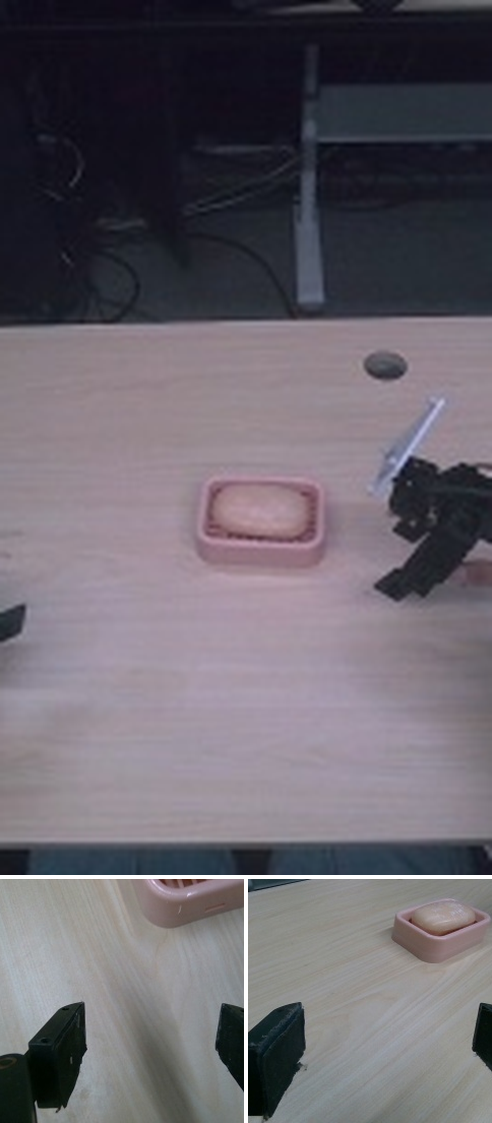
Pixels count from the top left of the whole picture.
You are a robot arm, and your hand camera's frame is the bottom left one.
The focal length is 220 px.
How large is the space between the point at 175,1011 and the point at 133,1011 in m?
0.028

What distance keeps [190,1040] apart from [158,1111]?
5.0cm

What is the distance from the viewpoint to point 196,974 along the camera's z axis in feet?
0.487

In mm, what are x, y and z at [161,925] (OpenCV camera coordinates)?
(27, -52, 151)

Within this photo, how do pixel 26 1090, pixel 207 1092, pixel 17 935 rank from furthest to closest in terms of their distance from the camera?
1. pixel 17 935
2. pixel 207 1092
3. pixel 26 1090

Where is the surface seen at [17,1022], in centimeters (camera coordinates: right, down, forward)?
(-7.3, 1.5, 15.7)

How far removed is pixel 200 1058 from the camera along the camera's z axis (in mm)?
143

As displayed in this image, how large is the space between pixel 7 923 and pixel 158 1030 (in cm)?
13.4

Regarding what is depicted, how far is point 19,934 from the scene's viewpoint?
0.532 feet

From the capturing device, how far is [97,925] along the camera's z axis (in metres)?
0.158

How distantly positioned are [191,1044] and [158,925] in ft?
0.275

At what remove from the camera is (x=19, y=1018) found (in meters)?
0.157

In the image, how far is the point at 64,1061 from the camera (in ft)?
0.240

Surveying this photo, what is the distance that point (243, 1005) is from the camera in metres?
0.144

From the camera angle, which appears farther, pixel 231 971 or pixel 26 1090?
pixel 231 971

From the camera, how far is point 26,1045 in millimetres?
154

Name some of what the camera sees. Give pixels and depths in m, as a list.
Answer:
- dish (198, 898): 0.122 m

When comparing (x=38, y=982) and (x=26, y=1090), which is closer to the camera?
(x=26, y=1090)
